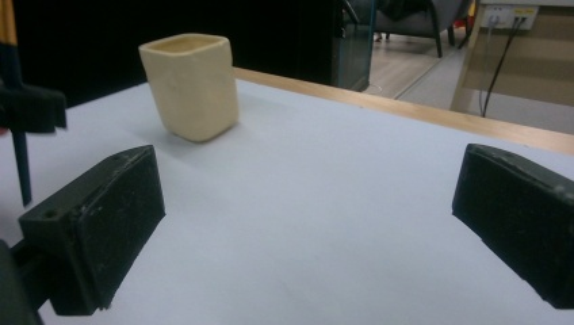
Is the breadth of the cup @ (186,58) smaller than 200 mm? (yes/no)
yes
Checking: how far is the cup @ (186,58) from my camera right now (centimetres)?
30.5 cm, roughly.
